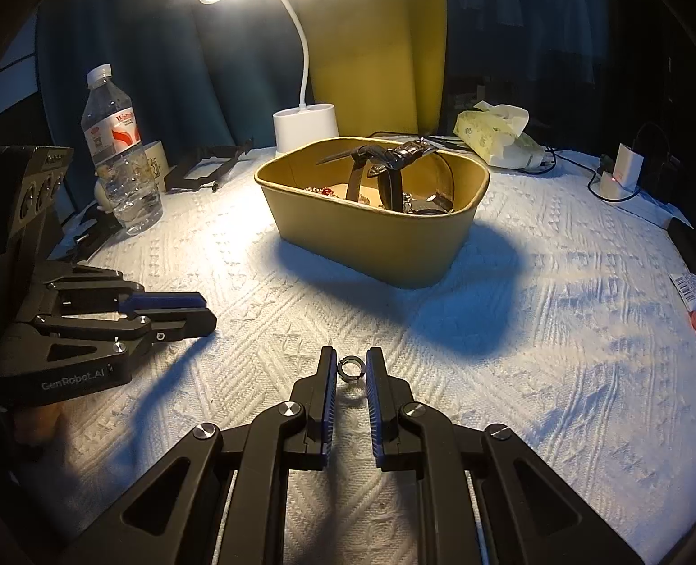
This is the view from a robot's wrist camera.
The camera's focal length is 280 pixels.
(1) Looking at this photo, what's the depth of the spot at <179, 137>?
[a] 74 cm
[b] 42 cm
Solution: b
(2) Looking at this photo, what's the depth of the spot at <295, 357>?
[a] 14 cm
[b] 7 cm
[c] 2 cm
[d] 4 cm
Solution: a
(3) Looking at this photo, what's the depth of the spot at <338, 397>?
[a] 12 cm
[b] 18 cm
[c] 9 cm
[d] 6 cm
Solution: a
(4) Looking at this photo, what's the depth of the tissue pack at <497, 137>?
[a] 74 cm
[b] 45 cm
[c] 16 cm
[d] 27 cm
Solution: d
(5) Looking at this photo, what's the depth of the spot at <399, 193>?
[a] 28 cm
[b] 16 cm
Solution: b
